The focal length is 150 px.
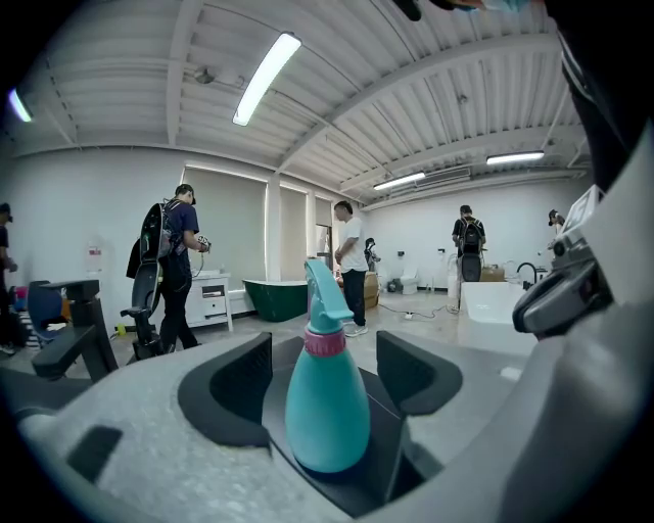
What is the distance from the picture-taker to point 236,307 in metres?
2.265

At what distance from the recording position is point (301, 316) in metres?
2.516

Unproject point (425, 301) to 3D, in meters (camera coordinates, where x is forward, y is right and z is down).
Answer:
(2.927, 2.101, 0.919)

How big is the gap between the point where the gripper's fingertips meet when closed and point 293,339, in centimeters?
30.5

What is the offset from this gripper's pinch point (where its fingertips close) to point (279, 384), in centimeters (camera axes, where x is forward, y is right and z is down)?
(9.7, -8.8, 15.4)

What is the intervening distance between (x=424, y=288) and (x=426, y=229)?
167.0 centimetres

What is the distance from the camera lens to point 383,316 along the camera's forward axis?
93.73 inches

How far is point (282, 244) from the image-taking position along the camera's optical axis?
124.98 inches

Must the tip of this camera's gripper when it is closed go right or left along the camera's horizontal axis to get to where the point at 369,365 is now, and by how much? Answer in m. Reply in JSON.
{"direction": "right", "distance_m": 0.373}

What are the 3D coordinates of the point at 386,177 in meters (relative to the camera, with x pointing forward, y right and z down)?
(3.397, 1.451, -2.024)

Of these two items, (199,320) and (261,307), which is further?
(261,307)

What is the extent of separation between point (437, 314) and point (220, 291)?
3.351m

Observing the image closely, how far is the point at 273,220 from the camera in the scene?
2.934 m

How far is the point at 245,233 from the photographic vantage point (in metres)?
2.630

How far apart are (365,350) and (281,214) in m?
2.930

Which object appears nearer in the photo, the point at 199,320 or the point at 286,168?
the point at 199,320

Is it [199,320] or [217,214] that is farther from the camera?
[217,214]

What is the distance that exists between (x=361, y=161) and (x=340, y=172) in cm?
58.1

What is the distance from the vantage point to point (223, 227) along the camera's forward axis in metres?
2.337

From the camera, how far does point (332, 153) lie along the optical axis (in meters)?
2.629

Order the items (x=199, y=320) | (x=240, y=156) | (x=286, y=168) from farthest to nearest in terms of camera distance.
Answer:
(x=286, y=168) > (x=240, y=156) > (x=199, y=320)

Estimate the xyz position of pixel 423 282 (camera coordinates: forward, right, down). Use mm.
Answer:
(3928, 2708, 659)

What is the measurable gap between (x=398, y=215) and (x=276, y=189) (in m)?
3.464

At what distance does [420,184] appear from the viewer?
3219 millimetres

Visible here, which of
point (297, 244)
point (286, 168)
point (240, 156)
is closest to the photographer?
point (240, 156)

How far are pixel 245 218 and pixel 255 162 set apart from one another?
41.35 inches

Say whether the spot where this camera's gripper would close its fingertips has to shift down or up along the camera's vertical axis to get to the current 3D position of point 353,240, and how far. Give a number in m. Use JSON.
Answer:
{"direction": "up", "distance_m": 0.277}
